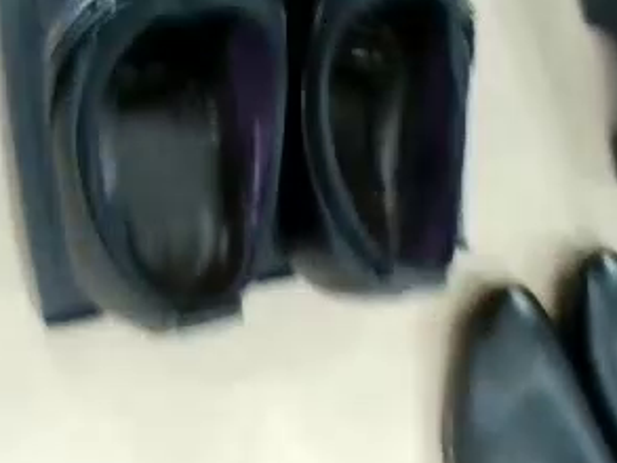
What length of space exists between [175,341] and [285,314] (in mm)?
63

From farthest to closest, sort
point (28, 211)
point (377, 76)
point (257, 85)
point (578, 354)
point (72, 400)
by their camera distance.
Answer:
point (578, 354) > point (72, 400) > point (28, 211) > point (377, 76) > point (257, 85)

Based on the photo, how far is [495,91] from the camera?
1.573 ft

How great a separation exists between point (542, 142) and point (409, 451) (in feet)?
0.722

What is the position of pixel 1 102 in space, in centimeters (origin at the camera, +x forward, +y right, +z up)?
(37.5, -16.0, 7.1)

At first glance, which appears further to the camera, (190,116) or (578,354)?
(578,354)

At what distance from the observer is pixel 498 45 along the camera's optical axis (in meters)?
0.484

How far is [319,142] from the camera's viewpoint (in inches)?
10.10

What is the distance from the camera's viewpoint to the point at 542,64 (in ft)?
1.628

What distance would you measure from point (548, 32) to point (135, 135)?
354mm

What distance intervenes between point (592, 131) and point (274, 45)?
1.113 ft

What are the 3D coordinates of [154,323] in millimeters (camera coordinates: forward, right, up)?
(255, -53, -30)

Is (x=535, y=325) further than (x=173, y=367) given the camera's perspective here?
Yes

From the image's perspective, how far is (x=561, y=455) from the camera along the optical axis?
40.4 centimetres

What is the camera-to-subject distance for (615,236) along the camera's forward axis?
0.505m

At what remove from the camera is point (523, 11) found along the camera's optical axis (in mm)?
495

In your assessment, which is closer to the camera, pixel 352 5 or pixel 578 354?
pixel 352 5

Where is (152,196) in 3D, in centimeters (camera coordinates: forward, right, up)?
(24.9, -5.1, 1.2)

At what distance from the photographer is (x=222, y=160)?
0.253 metres

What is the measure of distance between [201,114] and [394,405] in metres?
0.246

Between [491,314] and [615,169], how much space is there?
16.5 cm

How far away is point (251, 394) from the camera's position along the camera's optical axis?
405 mm

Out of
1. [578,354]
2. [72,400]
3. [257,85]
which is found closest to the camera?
[257,85]
